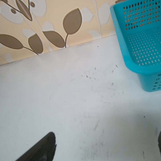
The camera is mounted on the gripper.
The range from the camera to the spot at pixel 90,113 is 24.1 centimeters.
The estimated depth of the spot at pixel 24,57 from the camera is 65.6 centimeters.
Between the spot at pixel 144,123 and the spot at pixel 35,12, the one that lies farther from the camera is the spot at pixel 35,12.
The spot at pixel 0,135 is at a depth of 32.2 centimeters.
From the viewpoint of this photo, the spot at pixel 107,38 is 43.1 centimeters away.
